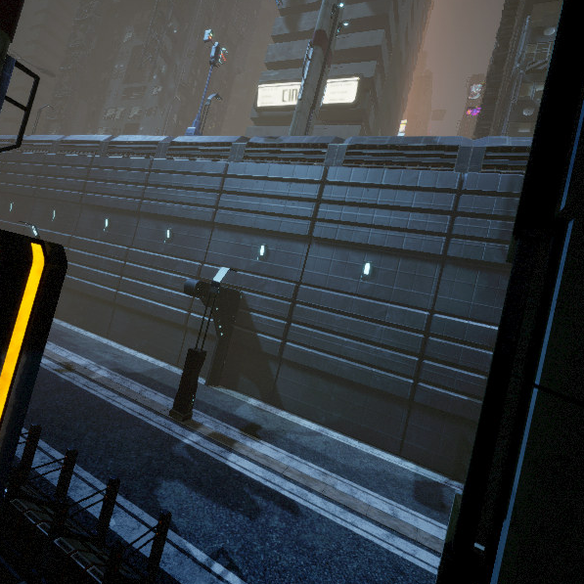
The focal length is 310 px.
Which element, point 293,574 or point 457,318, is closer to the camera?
point 293,574

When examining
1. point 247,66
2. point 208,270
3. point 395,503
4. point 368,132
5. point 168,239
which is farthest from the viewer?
point 247,66

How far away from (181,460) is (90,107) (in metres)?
58.1

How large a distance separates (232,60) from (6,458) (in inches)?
2404

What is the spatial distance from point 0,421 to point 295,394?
506 inches

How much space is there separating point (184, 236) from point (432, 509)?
55.9 feet

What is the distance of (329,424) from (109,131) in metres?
51.1

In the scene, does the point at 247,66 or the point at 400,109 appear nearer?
the point at 400,109

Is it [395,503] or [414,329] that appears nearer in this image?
[395,503]

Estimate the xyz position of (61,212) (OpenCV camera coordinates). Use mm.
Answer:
(-17355, -5960, 23439)

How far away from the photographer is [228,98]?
52768mm

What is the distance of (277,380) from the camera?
49.4 feet

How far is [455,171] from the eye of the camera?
44.1 ft

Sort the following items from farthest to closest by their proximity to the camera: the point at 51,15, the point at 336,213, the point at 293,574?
the point at 51,15 > the point at 336,213 > the point at 293,574

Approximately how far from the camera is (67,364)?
535 inches

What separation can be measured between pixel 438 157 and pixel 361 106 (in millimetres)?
17158

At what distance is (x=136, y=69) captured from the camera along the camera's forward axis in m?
46.8

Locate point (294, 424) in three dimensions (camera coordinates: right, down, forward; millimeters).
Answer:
(124, 5624, 13346)

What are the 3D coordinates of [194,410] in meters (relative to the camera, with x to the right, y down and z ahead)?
(-3.80, 4.60, 12.15)

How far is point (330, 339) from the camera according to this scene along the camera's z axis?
14.1 m

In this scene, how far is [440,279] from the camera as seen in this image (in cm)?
1311

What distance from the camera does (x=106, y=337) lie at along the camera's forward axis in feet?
65.3

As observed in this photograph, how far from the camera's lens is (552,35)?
73.1 feet
